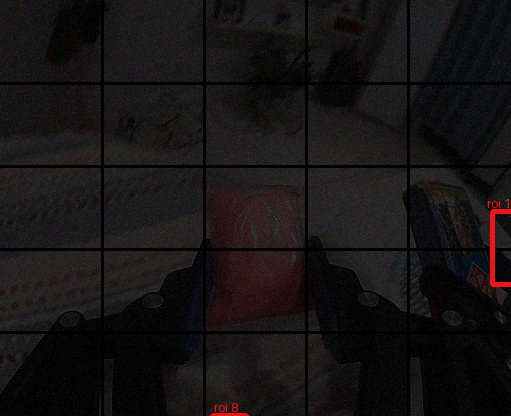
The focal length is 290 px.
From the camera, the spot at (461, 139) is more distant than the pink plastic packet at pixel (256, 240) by 1.91 m.
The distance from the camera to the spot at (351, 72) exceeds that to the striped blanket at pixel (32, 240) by 2.00 m.
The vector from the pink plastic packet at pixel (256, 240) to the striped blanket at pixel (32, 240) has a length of 0.20 m.
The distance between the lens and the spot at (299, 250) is 0.11 m.
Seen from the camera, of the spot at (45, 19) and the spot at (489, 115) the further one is the spot at (489, 115).
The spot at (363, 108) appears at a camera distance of 2.31 m.
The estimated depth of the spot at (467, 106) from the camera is 1.90 m.
